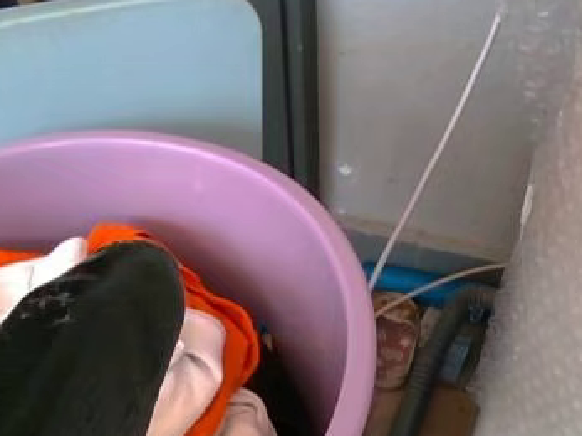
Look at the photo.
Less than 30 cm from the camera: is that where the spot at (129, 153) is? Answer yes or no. no
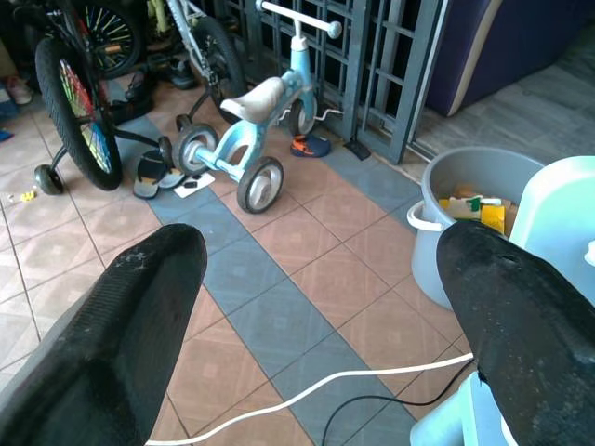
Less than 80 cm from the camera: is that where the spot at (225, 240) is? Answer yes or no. no
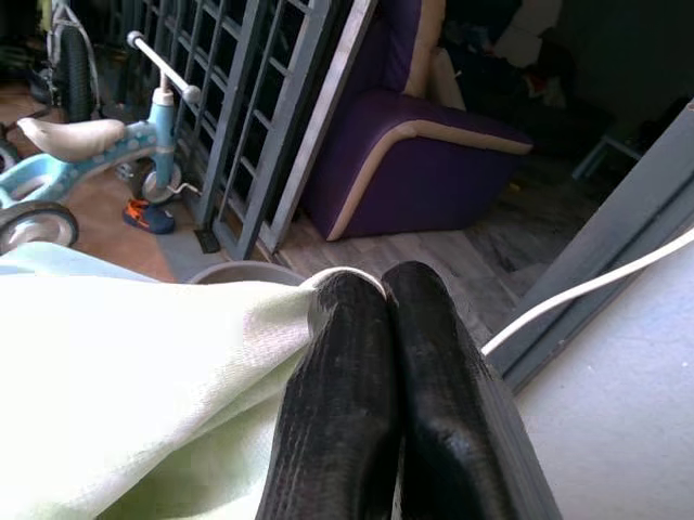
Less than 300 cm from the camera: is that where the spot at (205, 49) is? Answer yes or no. yes
